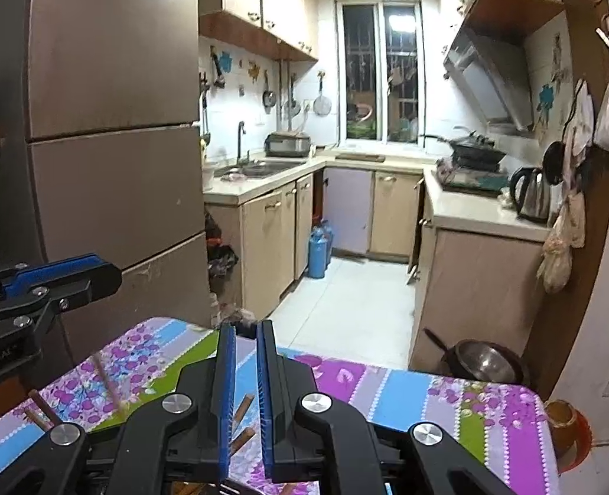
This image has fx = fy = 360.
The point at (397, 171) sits 269 cm from the camera.
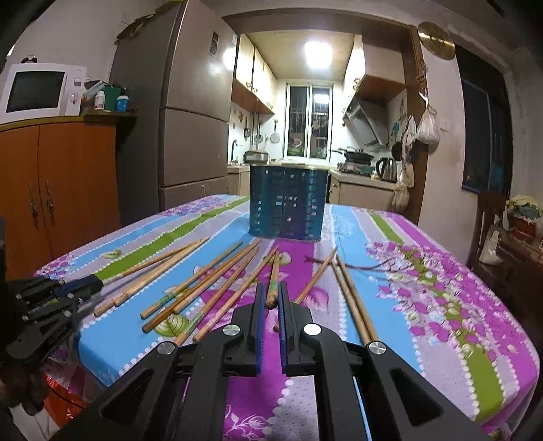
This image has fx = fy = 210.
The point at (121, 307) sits 18 cm from the camera.
